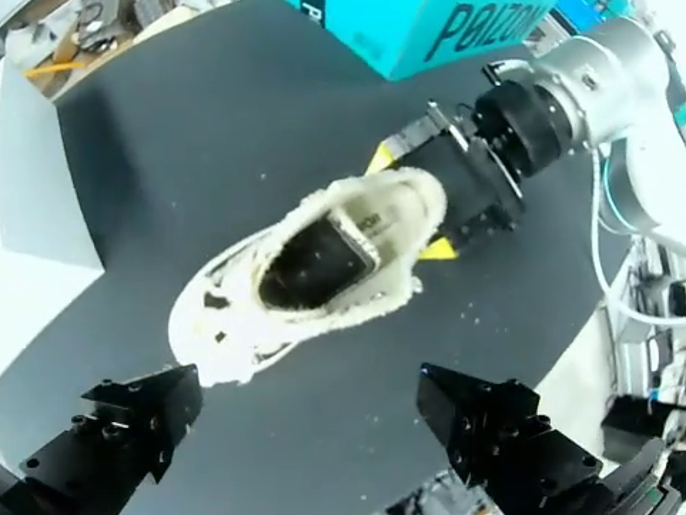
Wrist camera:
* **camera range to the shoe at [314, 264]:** 20.0 centimetres
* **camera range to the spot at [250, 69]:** 29.5 centimetres
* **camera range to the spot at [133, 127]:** 26.1 centimetres
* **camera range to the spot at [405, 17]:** 22.4 centimetres
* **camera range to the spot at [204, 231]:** 26.0 centimetres
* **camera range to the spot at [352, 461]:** 25.1 centimetres
